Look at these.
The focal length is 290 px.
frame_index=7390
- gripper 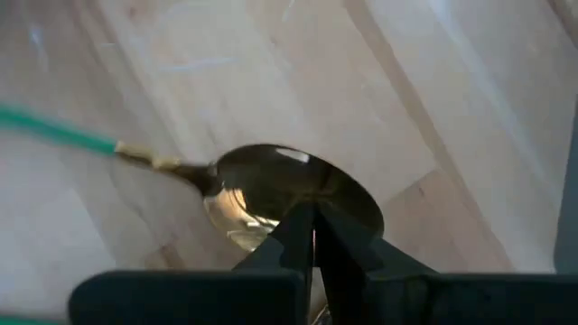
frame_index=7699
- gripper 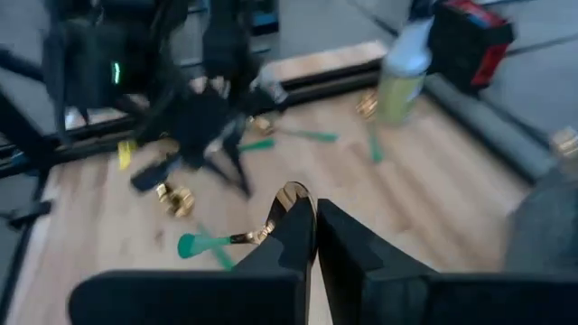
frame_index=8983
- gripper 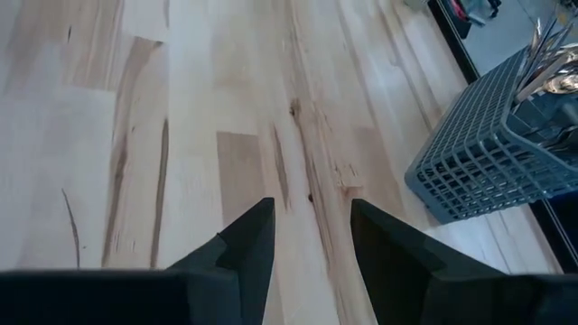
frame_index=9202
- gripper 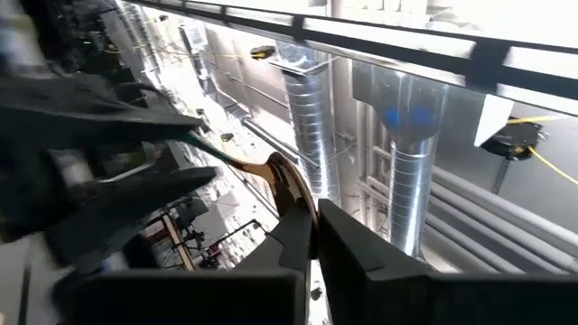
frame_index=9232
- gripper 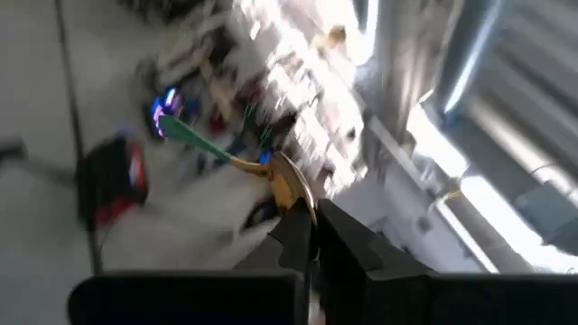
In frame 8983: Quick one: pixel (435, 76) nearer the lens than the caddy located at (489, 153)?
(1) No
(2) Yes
1
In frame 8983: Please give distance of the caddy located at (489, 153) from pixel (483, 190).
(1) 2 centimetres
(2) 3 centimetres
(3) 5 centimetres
3
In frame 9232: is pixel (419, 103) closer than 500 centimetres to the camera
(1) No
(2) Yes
2
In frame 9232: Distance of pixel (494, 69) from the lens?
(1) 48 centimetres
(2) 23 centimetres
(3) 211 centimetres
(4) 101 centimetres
3
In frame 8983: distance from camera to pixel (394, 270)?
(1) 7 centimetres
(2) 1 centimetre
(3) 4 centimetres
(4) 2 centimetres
1
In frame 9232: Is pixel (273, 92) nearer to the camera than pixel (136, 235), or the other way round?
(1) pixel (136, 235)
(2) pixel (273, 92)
1
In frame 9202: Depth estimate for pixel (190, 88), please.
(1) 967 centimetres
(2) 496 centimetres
2
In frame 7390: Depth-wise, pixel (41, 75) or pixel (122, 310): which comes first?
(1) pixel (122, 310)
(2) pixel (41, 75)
1
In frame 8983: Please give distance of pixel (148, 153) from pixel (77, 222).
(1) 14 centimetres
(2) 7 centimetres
2
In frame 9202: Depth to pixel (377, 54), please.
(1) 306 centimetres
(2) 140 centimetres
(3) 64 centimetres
2
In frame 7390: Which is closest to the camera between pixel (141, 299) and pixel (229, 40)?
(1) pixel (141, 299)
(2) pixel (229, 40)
1
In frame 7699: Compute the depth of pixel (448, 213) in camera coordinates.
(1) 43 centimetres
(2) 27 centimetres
1
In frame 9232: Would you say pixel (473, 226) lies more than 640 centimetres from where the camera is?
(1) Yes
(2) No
2
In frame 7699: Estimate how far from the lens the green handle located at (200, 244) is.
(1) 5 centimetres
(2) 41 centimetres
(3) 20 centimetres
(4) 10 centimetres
2
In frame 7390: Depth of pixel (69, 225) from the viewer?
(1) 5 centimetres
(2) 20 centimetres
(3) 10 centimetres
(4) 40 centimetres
3
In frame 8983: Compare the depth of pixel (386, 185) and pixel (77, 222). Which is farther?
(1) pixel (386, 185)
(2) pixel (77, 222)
1
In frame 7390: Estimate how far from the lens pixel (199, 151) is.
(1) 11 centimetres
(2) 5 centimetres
1
